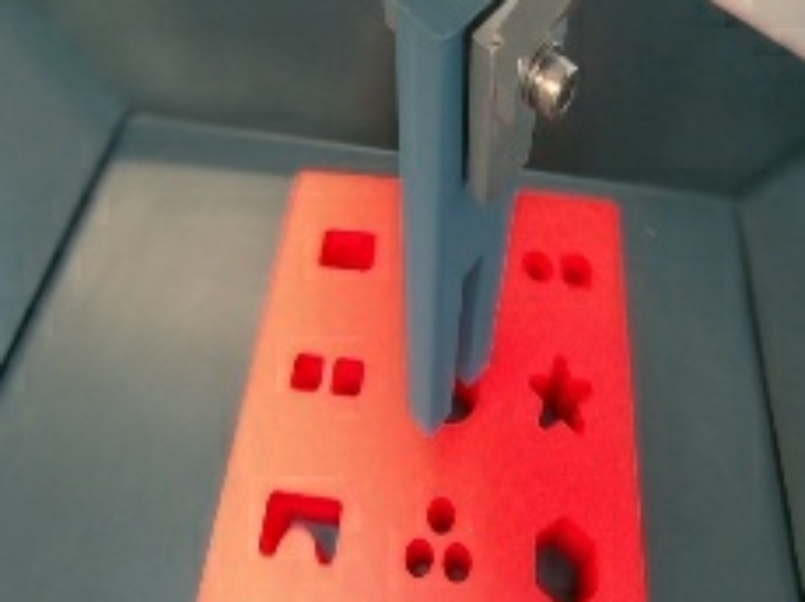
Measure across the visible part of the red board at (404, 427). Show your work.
Real span: about 22.9 cm
Edges: (242, 409), (635, 453)
Apparent span = sqrt((635 - 242)^2 + (453 - 409)^2) = 395 px
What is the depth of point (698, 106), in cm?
40.5
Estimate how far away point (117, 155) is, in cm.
47.3
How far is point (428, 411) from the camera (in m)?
0.212
